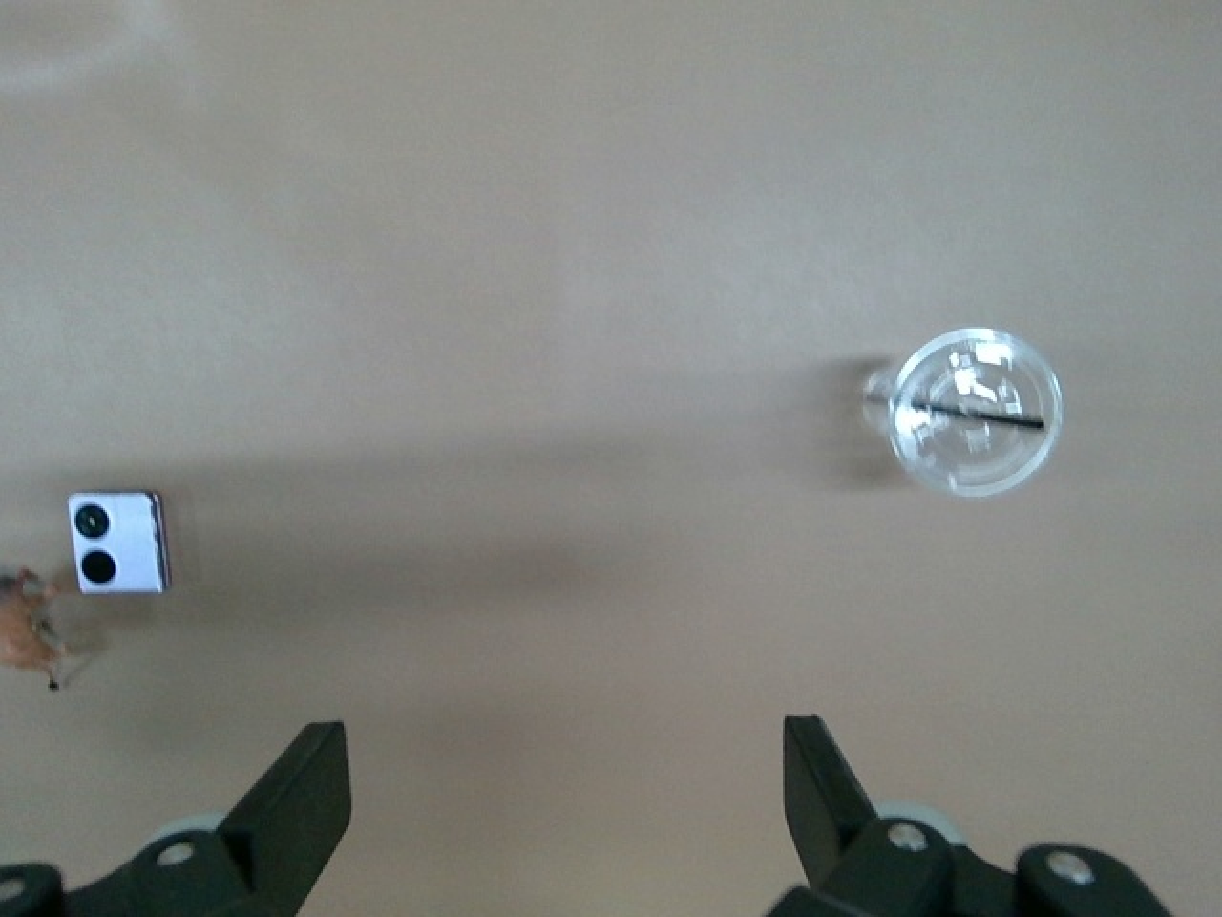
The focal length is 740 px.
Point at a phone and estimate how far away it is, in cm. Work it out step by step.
Location: (119, 543)
Endpoints: (116, 493), (120, 593)
Span in the image = √((120 − 116)² + (593 − 493)²) = 100 px
Actual span ≈ 8.6 cm
Depth = focal length × actual span / span in the image = 740 × 8.6 / 100 = 63.6 cm
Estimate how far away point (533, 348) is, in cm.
58.2
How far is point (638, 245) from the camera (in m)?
0.56
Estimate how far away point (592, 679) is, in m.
0.62
